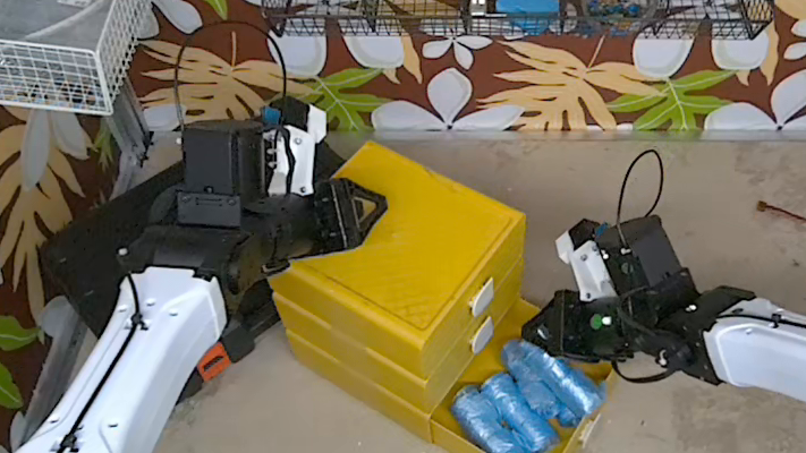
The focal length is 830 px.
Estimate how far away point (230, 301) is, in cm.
61.3
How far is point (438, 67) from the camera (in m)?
1.18
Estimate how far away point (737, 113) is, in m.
1.25
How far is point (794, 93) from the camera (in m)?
1.21
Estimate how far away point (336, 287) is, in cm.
79.7
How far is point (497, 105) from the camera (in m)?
1.24
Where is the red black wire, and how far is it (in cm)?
(762, 205), 115.4 cm
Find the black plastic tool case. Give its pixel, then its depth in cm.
(249, 271), 64.1 cm
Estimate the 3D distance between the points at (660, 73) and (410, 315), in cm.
59.3
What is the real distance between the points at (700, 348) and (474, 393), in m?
0.32
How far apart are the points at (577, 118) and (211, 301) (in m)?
0.78
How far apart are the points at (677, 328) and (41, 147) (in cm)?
80.7
